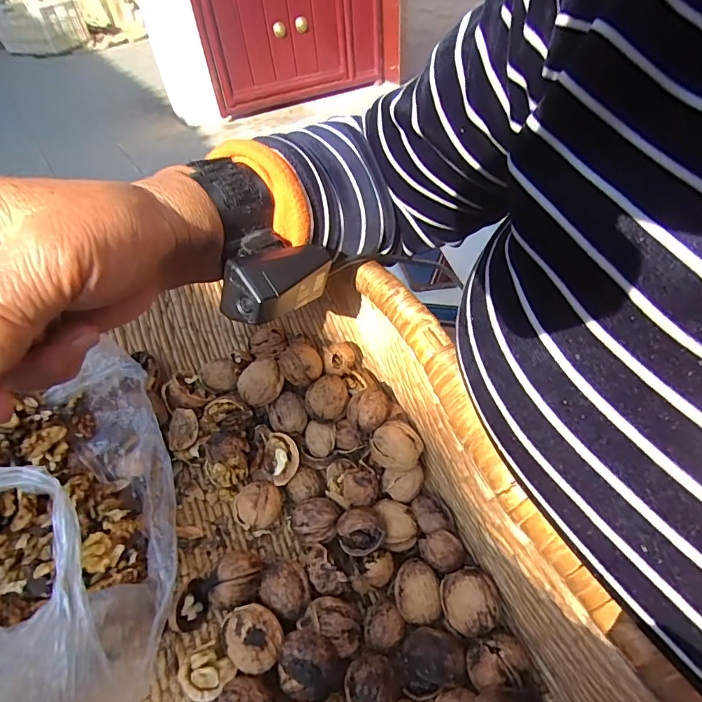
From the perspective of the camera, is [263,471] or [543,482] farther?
[263,471]

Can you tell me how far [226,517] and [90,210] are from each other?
233 millimetres

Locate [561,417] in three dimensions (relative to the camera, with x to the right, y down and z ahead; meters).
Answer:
(0.081, 0.025, 0.171)

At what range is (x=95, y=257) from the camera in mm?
165

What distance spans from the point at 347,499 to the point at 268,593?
7.2cm

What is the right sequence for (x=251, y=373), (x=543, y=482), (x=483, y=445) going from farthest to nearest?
1. (x=251, y=373)
2. (x=483, y=445)
3. (x=543, y=482)

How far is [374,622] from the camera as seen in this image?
269 millimetres

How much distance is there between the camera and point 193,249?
8.78 inches

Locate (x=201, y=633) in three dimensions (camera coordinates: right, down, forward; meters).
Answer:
(-0.091, 0.172, 0.271)

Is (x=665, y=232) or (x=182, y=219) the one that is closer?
(x=665, y=232)

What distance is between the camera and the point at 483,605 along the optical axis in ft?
0.811

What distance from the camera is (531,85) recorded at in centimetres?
20.7

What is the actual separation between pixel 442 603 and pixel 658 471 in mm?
168

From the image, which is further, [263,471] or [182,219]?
[263,471]

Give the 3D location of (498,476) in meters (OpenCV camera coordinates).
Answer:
(0.076, 0.064, 0.228)

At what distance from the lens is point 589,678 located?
0.639 ft

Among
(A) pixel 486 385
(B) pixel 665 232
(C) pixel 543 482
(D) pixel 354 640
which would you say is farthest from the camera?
(D) pixel 354 640

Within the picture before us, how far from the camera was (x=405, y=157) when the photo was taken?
0.920ft

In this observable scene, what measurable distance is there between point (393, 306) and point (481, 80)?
13.4 cm

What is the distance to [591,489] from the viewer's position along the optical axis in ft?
0.534

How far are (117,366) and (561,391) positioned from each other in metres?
0.266

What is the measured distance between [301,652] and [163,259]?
0.701 feet

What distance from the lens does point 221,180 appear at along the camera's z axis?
0.769ft
